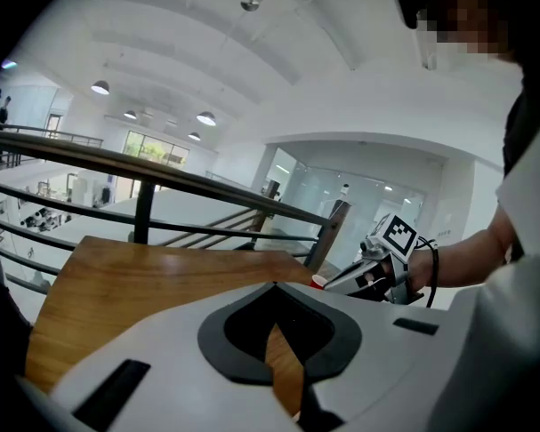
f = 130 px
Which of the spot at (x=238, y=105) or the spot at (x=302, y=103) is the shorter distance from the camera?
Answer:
The closer one is the spot at (x=302, y=103).
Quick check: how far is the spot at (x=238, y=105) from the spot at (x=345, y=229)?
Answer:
It's about 4.99 m.
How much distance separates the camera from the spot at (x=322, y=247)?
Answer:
About 1.52 m from the camera.
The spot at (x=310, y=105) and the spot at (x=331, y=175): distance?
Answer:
Around 2.17 m, point to point.
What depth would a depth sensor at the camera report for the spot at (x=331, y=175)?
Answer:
3.65 m or so.
